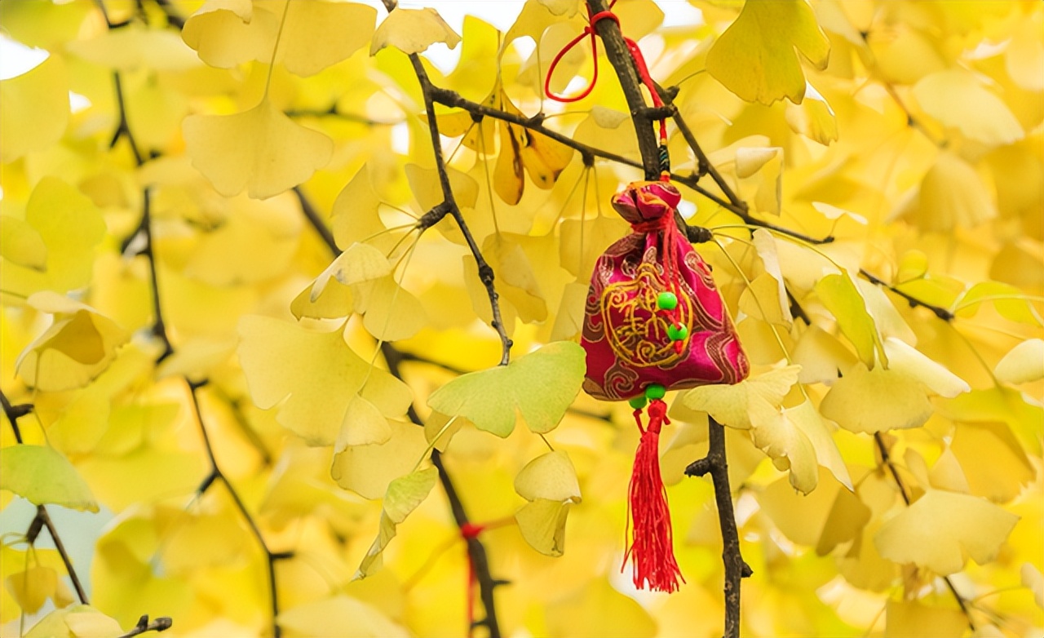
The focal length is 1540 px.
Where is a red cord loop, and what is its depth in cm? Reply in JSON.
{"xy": [593, 55], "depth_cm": 68.2}
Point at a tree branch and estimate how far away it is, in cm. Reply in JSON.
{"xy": [452, 201], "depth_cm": 61.2}
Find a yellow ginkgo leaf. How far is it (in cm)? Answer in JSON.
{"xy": [312, 378], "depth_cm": 63.7}
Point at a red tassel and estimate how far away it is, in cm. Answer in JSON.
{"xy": [651, 511], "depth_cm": 60.5}
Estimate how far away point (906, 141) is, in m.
0.956
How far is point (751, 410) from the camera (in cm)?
54.8
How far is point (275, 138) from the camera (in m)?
0.694
